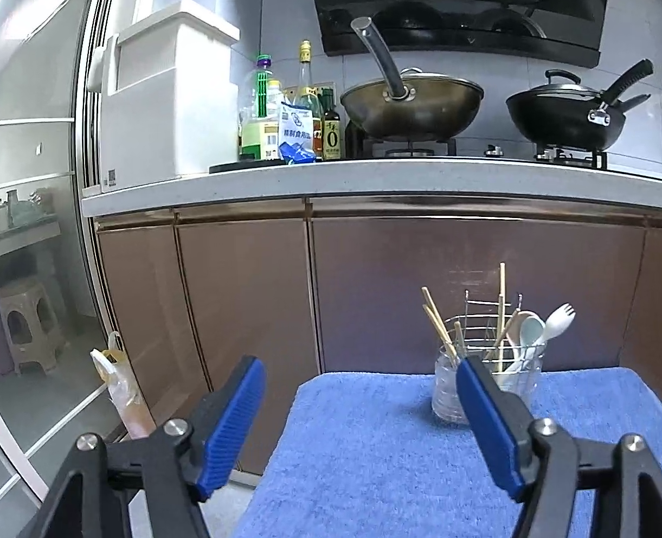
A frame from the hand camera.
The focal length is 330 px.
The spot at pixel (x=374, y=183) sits 45.4 centimetres from the camera.
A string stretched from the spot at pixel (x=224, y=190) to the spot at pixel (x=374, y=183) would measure 24.2 centimetres.
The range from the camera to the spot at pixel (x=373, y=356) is 54.7 centimetres.
